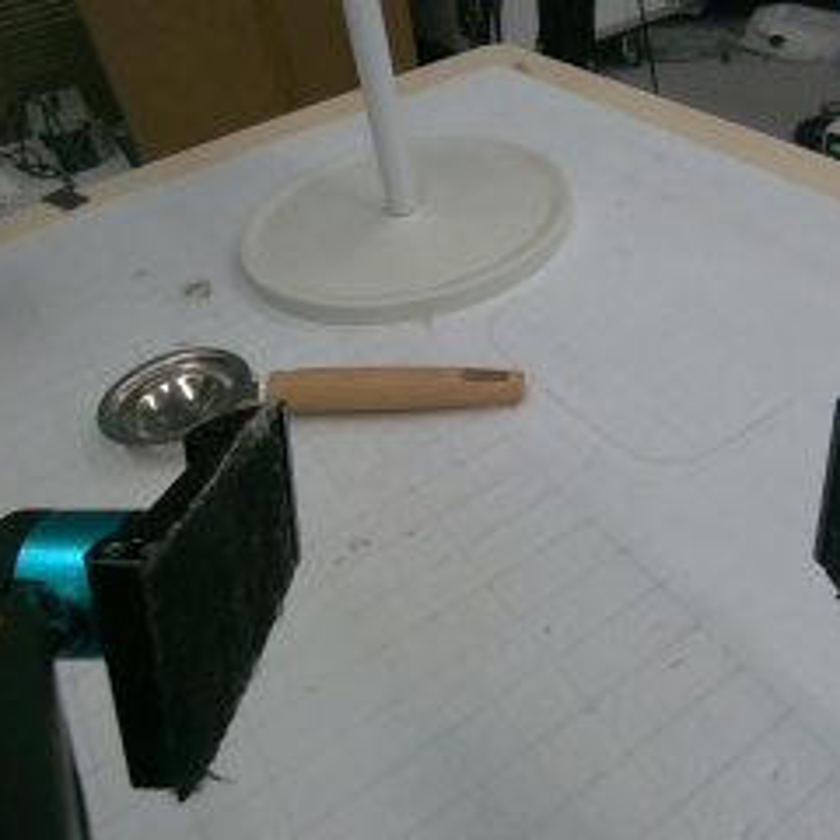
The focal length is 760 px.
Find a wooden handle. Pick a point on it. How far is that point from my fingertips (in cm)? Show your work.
Where the fingertips would meet: pixel (540, 462), depth ~ 11.2 cm
Wooden handle: pixel (316, 390), depth ~ 34.8 cm
Forward = object depth - fingertip depth = 34.8 - 11.2 = 23.6 cm
Right of the fingertips ~ -8.4 cm
Down from the fingertips ~ -1.9 cm
Distance = sqrt(forward**2 + right**2 + down**2) = sqrt(23.6**2 + (-8.4)**2 + (-1.9)**2) = 25.1 cm
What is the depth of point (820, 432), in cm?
31.3
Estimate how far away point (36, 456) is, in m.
0.367
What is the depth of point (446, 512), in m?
0.307
